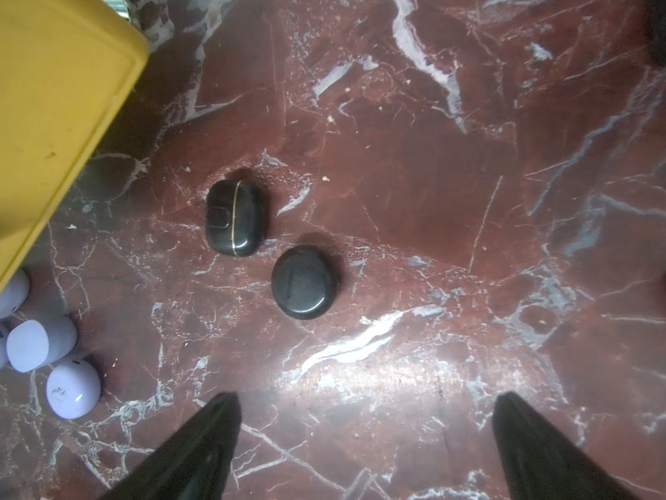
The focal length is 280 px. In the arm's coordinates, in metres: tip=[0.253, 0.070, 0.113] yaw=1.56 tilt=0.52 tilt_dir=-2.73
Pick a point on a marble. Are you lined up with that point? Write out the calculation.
Marble: at (503, 169)
Where the gripper would land: (400, 325)
Gap right in the picture ≈ 0.065 m
Gap up in the picture ≈ 0.098 m
Picture right, in the arm's axes = (cos(yaw), sin(yaw)) = (cos(1.56), sin(1.56)) = (0.011, 1.000)
Picture up, in the arm's axes = (-sin(yaw), cos(yaw)) = (-1.000, 0.011)
Move = gap right * picture right + gap up * picture up = 0.065 * (0.011, 1.000) + 0.098 * (-1.000, 0.011) = (-0.097, 0.066) m
New position = tip + move = (0.253, 0.070) + (-0.097, 0.066) = (0.156, 0.136) m
Distance to move = sqrt((-0.097)^2 + 0.066^2) = 0.117 m
Lined up (within 0.02 m)? 0.117 >= 0.02, so no
